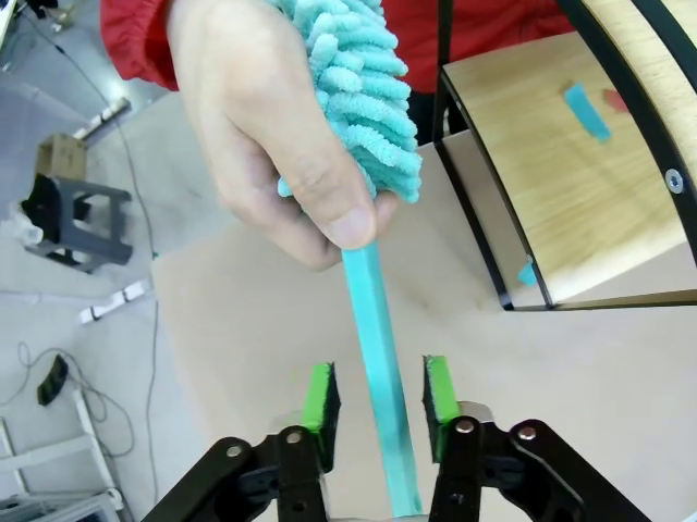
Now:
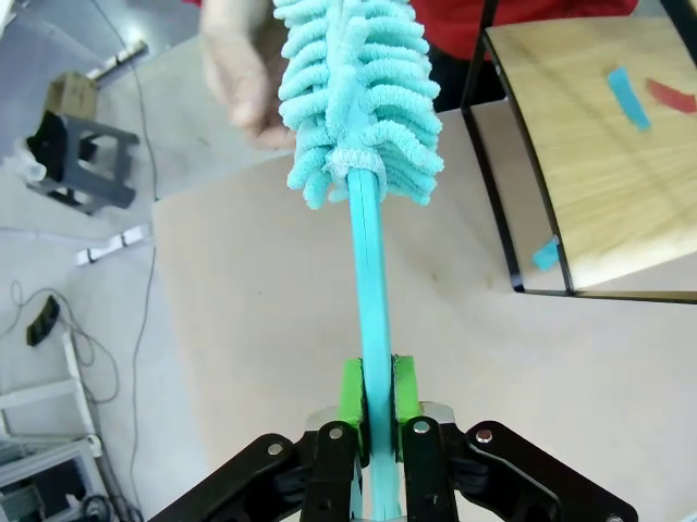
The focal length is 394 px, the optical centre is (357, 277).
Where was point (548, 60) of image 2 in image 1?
[505, 87]
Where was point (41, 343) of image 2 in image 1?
[53, 402]
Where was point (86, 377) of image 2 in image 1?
[100, 433]
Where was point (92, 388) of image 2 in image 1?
[107, 443]
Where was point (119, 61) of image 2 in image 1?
[103, 119]
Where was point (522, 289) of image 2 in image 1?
[511, 307]
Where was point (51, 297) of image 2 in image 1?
[59, 356]
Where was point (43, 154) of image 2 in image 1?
[38, 217]
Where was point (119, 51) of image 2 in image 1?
[102, 110]
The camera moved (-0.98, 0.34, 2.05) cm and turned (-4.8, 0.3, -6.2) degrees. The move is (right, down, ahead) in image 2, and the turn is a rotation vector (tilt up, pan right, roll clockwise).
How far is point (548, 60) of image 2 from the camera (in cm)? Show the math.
In image 1: (505, 87)
Lens distortion: too large to triangulate
Depth by eye: about 23.5 cm
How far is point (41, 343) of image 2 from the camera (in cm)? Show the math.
In image 1: (53, 402)
Lens distortion: too large to triangulate
Depth by eye: about 156.1 cm
